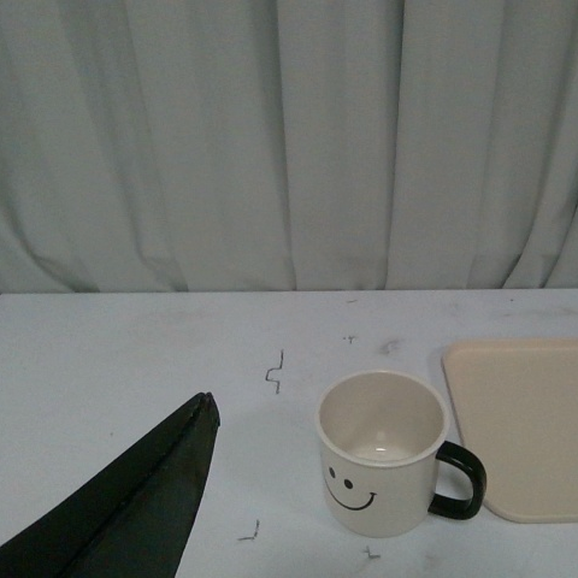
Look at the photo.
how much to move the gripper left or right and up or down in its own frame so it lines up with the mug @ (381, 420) right: 10 millimetres, then down: 222 millimetres
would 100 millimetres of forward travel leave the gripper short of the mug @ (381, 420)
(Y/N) Y
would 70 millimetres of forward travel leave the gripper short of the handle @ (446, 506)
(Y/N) Y
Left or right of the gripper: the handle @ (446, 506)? right
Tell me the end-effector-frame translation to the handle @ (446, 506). right: 55 millimetres, then down: 237 millimetres, then forward: 147 millimetres
